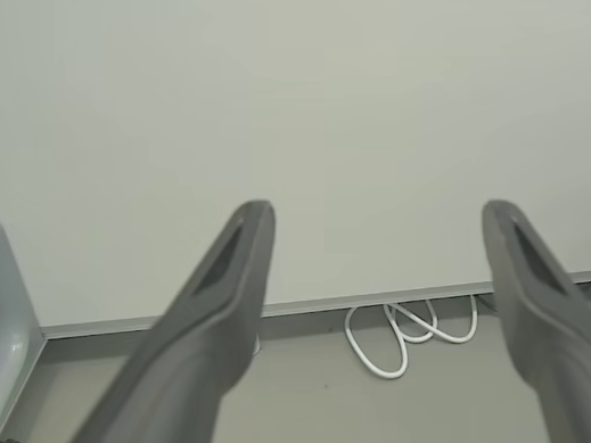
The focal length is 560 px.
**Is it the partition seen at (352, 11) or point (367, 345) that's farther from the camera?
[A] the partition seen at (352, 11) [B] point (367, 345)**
[B]

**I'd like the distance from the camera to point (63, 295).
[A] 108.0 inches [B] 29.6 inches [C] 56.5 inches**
[B]

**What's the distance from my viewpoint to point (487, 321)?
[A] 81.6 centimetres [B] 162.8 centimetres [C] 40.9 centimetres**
[A]

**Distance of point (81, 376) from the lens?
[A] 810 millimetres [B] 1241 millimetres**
[A]

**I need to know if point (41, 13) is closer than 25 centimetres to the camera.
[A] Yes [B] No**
[B]

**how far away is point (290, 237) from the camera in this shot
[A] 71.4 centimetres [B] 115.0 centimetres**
[A]

